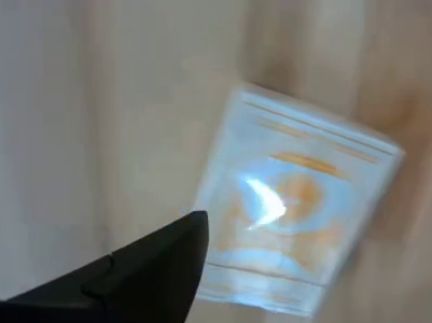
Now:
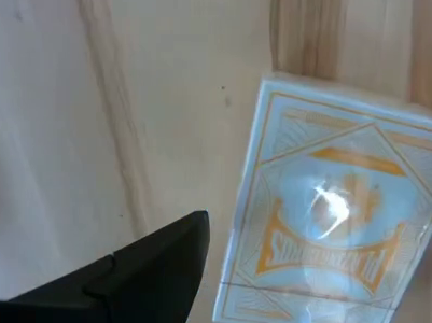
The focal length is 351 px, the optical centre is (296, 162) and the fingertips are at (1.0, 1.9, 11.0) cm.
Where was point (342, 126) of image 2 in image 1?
[296, 134]
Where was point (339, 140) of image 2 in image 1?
[293, 145]
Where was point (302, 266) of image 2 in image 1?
[250, 247]
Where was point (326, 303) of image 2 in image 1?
[267, 279]
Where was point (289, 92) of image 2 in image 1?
[256, 102]
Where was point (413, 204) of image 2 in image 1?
[346, 201]
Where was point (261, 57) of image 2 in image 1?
[235, 70]
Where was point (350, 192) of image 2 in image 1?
[297, 188]
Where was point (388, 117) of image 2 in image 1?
[333, 131]
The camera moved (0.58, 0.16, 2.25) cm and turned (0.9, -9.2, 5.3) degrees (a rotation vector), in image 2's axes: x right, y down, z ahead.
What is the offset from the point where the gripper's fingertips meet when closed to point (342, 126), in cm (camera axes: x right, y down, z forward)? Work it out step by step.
Match in image 1: (296, 134)
Lens distortion: small
With the camera's turn undone = (296, 134) rotated by (-0.9, 9.2, -5.3) degrees = (350, 137)
Shift in y = 137 − 126 = 11 px
Pixels from centre = 137 − 162 = -25 px
Depth = (focal length × move down − pixels from centre × move ahead) ÷ shift = (351 × 0.16 − (-25) × 2.25) ÷ 11 = (56.16 − (-56.25)) ÷ 11 = 112.41 ÷ 11 = 10.2 cm
Right of the camera = (x − centre x) × depth ÷ focal length = (342 − 296) × 10.2 ÷ 351 = 1.3 cm
Down from the camera = (y − centre y) × depth ÷ focal length = (126 − 162) × 10.2 ÷ 351 = -1.0 cm
From the fingertips = (right, down, depth) − fingertips = (1.3, -1.0, 10.2) − (1.0, 1.9, 11.0) = (0.3, -2.9, -0.8) cm
If I closed now, would that point be between the fingertips? no
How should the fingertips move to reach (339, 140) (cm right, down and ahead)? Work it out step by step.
Match in image 1: (293, 145)
Lens distortion: small
With the camera's turn undone = (293, 145) rotated by (-0.9, 9.2, -5.3) degrees = (348, 148)
Shift in x = 348 − 339 = 9 px, too small to triangulate
Depth ≈ 10.0 cm
Right of the camera = (x − centre x) × depth ÷ focal length = (339 − 296) × 10.0 ÷ 351 = 1.2 cm
Down from the camera = (y − centre y) × depth ÷ focal length = (140 − 162) × 10.0 ÷ 351 = -0.6 cm
From the fingertips = (right, down, depth) − fingertips = (1.2, -0.6, 10.0) − (1.0, 1.9, 11.0) = (0.2, -2.5, -1.0) cm
If I closed now, would that point be between the fingertips? no
